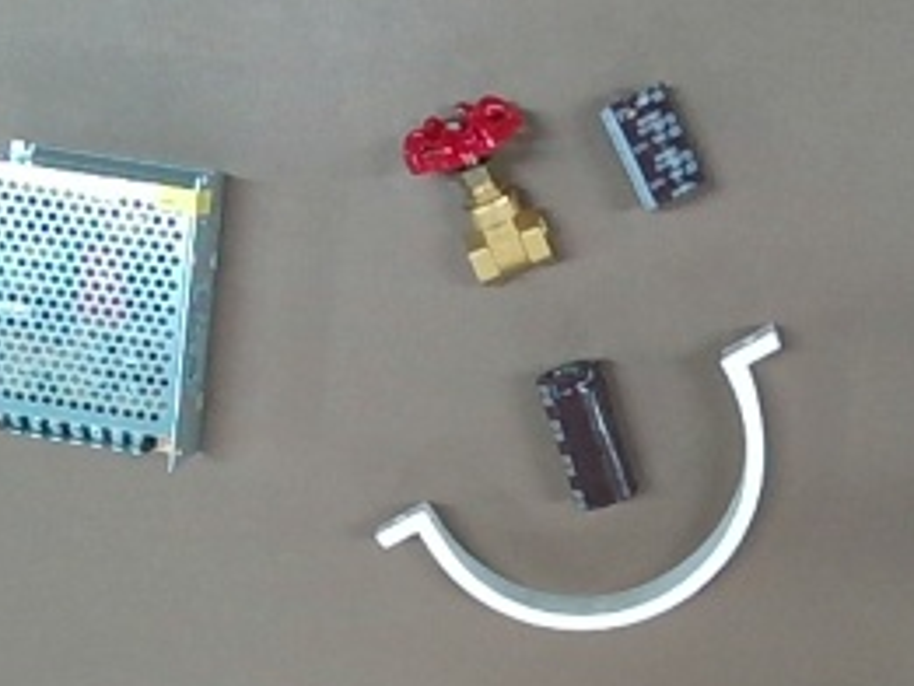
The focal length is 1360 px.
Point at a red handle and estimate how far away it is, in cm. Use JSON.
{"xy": [460, 138], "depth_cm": 55.6}
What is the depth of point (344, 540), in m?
0.64
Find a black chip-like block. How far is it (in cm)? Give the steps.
Position in the image: (653, 141)
Endpoints: (630, 93), (679, 205)
Size in the image = √((679 − 630)² + (205 − 93)²) = 122 px
True size ≈ 5.1 cm
Distance = focal length × true size ÷ size in the image = 1360 × 5.1 ÷ 122 = 56.9 cm
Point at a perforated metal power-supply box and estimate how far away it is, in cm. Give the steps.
Position in the image: (85, 299)
Endpoints: (72, 444), (98, 158)
Size in the image = √((98 − 72)² + (444 − 158)²) = 287 px
True size ≈ 12.6 cm
Distance = focal length × true size ÷ size in the image = 1360 × 12.6 ÷ 287 = 59.7 cm
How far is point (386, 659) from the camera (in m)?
0.65
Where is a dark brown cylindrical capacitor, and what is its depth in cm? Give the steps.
Position in the image: (586, 425)
Endpoints: (567, 361), (605, 507)
Size in the image = √((605 − 567)² + (507 − 361)²) = 151 px
True size ≈ 6.6 cm
Distance = focal length × true size ÷ size in the image = 1360 × 6.6 ÷ 151 = 59.4 cm
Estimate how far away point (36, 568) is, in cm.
64.7
